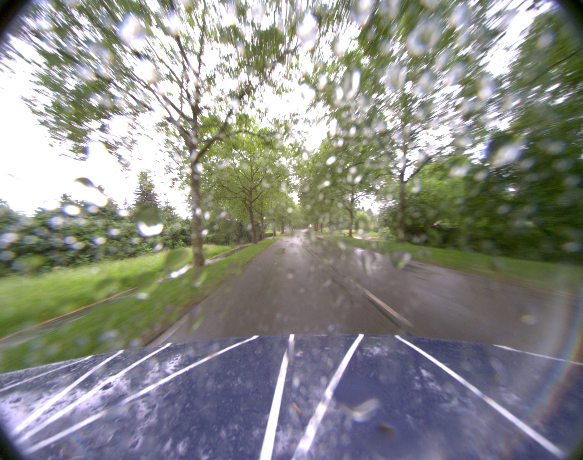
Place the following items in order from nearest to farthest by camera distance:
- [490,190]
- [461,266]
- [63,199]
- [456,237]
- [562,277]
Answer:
[562,277] → [461,266] → [490,190] → [456,237] → [63,199]

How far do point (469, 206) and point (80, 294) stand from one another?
84.8ft

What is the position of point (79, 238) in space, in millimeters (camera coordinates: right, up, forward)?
(-20104, -553, 19313)

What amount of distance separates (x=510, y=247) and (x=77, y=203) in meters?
40.1

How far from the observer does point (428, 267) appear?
8183 millimetres

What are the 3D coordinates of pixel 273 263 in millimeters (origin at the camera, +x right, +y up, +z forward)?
(-968, -1613, 10468)

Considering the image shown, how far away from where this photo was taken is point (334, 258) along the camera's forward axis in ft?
36.9

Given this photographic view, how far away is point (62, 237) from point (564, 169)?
36620 millimetres

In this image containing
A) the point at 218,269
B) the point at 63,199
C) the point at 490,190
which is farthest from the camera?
the point at 63,199

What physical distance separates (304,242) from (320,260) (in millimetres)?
14778

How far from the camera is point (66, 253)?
17905 millimetres

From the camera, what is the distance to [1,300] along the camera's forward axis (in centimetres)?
872

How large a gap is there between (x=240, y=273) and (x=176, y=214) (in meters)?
35.8

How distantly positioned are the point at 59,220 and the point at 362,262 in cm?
2518

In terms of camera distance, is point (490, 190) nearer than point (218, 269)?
No

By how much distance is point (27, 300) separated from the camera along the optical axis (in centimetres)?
923

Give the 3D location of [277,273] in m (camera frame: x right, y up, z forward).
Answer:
(-0.58, -1.62, 8.12)

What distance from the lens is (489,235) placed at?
18.6 m

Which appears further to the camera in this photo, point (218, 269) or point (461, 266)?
point (218, 269)

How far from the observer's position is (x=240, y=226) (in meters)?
47.2

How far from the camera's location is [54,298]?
938 centimetres

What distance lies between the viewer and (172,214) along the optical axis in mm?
38002

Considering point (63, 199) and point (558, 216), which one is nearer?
point (558, 216)
